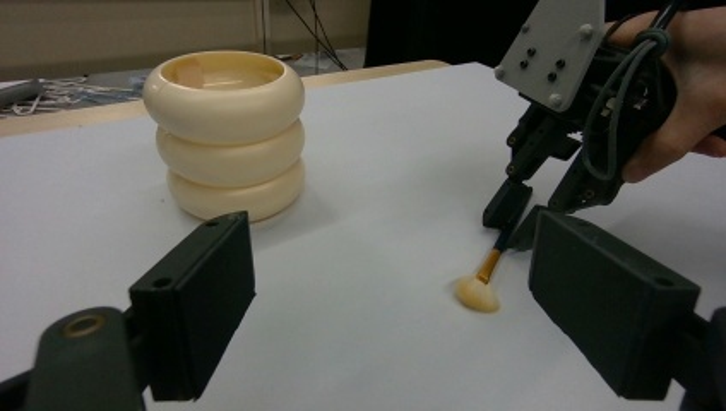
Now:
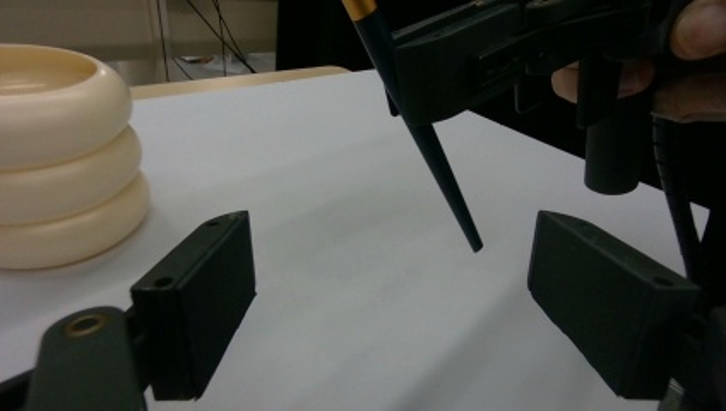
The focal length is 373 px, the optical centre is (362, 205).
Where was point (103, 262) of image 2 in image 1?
[273, 225]
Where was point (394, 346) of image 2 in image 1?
[518, 313]
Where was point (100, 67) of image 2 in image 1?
[284, 68]
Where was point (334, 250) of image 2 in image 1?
[455, 228]
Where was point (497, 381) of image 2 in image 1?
hidden
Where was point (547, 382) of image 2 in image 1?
hidden
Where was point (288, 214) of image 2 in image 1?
[411, 196]
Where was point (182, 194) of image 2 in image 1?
[321, 174]
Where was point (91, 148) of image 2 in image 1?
[278, 132]
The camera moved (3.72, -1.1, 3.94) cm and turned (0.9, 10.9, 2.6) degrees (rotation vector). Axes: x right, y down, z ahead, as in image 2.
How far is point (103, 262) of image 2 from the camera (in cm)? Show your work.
In image 1: (273, 225)
Lens distortion: small
Without the rotation = (273, 225) rotated by (-0.9, -10.9, -2.6) degrees = (195, 238)
Shift in x = 195 − 103 = 92 px
Pixels from centre = 195 − 362 = -167 px
Depth = (focal length × move right − pixels from centre × move ahead) ÷ shift = (373 × 3.72 − (-167) × 3.94) ÷ 92 = (1387.56 − (-657.98)) ÷ 92 = 2045.54 ÷ 92 = 22.2 cm
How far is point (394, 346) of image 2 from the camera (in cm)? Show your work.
In image 1: (518, 313)
Lens distortion: small
Without the rotation = (518, 313) rotated by (-0.9, -10.9, -2.6) degrees = (445, 308)
Shift in x = 445 − 394 = 51 px
Pixels from centre = 445 − 362 = 83 px
Depth = (focal length × move right − pixels from centre × move ahead) ÷ shift = (373 × 3.72 − 83 × 3.94) ÷ 51 = (1387.56 − 327.02) ÷ 51 = 1060.54 ÷ 51 = 20.8 cm
